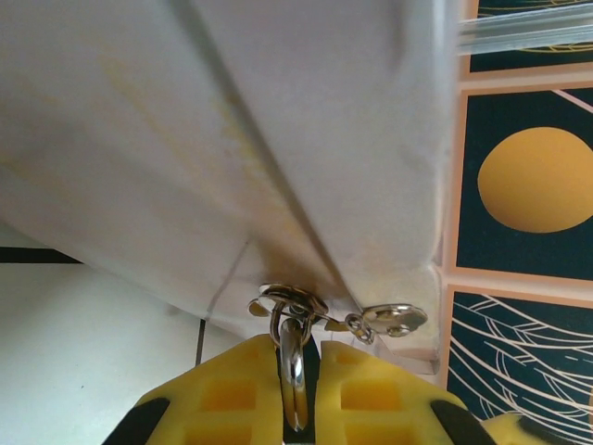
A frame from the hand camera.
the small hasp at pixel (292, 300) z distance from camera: 2.9 inches.
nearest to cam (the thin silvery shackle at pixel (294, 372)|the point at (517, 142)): The thin silvery shackle at pixel (294, 372).
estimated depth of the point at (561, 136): 23.3 inches.
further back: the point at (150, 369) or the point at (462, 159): The point at (462, 159).
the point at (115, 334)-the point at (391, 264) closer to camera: The point at (391, 264).
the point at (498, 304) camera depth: 23.6 inches.
